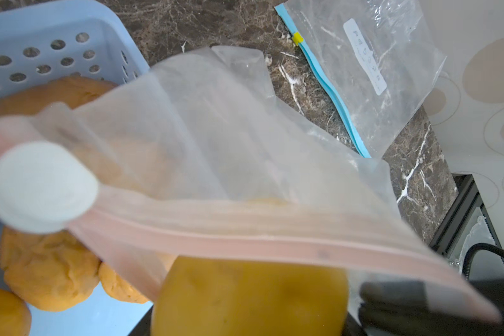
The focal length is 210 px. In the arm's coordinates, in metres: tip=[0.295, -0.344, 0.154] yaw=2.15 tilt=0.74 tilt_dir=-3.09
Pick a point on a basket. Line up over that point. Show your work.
Basket: pixel (7, 51)
Where the gripper would land: (246, 311)
Gap right in the image ≈ -0.120 m
Gap up in the image ≈ 0.126 m
Image right, in the arm's axes = (cos(yaw), sin(yaw)) = (cos(2.15), sin(2.15)) = (-0.547, 0.837)
Image up, in the arm's axes = (-sin(yaw), cos(yaw)) = (-0.837, -0.547)
Move = gap right × image right + gap up × image up = -0.120 × (-0.547, 0.837) + 0.126 × (-0.837, -0.547) = (-0.040, -0.169) m
Goal = tip + move = (0.295, -0.344) + (-0.040, -0.169) = (0.255, -0.513) m
Length of the move = √((-0.040)² + (-0.169)²) = 0.174 m
Lined up before the move (within 0.02 m)? 0.174 ≥ 0.02, so no
